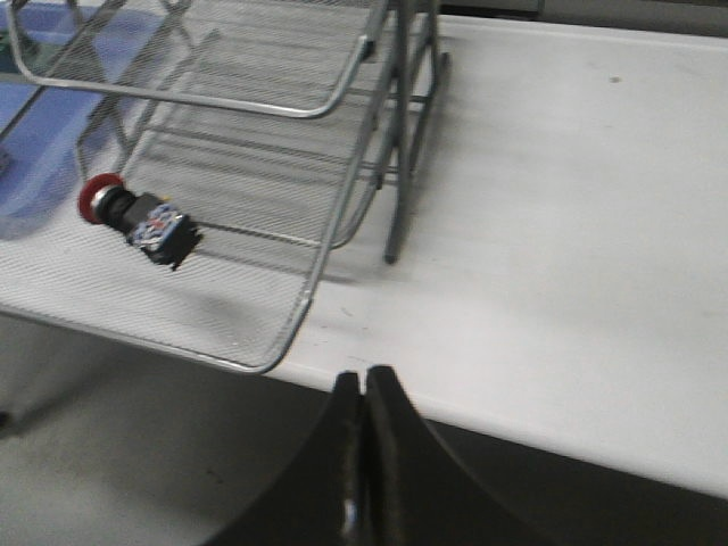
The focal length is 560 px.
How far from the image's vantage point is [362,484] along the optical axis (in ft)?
0.277

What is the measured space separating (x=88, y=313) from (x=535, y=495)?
0.839m

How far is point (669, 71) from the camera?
1.886 ft

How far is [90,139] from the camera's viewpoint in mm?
499

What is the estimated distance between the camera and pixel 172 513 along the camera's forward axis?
1.094 meters

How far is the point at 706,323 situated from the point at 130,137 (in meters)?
0.535

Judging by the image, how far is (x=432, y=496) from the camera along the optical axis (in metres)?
0.069

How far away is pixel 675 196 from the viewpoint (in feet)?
1.597

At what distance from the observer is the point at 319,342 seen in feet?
1.428

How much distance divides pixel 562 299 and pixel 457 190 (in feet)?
0.450

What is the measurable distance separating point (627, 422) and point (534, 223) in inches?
6.93

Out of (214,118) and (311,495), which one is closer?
(311,495)

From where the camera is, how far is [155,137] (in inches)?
22.66

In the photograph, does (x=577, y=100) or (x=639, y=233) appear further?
(x=577, y=100)

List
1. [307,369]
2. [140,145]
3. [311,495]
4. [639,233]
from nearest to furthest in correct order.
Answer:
[311,495]
[307,369]
[639,233]
[140,145]

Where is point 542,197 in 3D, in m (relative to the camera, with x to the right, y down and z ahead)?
(0.161, -0.055, 0.498)

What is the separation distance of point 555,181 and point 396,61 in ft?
0.639

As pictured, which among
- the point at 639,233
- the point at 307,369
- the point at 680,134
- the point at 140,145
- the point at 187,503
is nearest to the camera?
the point at 307,369

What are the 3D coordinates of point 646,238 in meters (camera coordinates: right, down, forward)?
(0.236, -0.018, 0.465)

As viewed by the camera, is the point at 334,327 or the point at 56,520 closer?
the point at 334,327

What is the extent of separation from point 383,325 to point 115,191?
0.215m

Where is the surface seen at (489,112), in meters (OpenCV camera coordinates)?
(0.130, -0.148, 0.564)

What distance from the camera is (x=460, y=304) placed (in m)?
0.444
